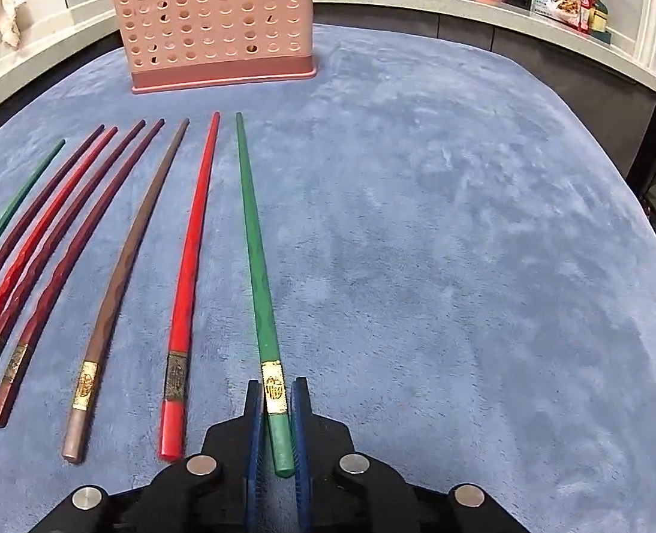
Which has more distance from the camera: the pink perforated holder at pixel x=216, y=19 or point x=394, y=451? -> The pink perforated holder at pixel x=216, y=19.
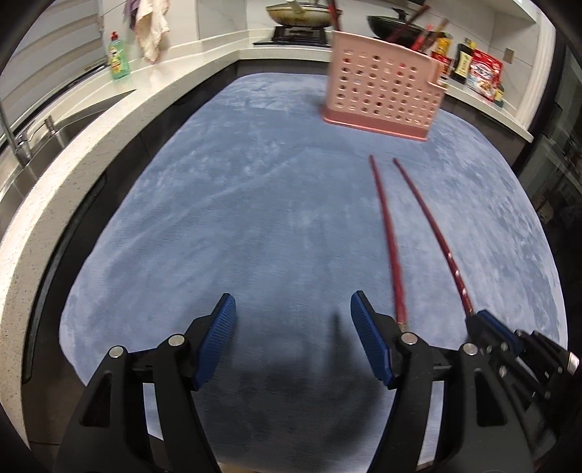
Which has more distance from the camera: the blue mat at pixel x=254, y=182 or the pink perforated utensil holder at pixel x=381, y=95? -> The pink perforated utensil holder.
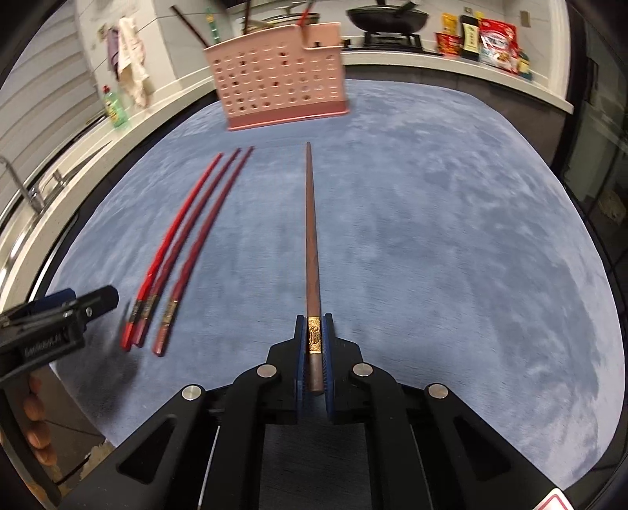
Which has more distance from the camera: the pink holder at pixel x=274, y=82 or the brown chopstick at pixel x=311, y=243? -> The pink holder.
